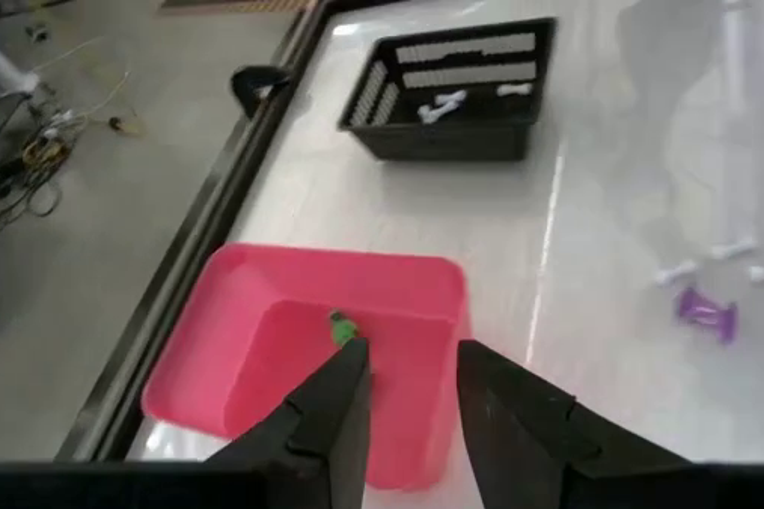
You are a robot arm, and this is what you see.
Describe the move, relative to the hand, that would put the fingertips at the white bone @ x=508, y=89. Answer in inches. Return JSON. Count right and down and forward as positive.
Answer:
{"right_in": 4.1, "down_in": -2.5, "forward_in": 13.5}
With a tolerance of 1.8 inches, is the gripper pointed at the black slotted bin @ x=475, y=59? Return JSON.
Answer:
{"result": false}
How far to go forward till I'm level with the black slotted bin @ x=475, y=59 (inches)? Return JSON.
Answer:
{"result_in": 13.9}
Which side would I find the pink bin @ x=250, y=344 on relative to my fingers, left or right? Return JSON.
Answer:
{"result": "left"}
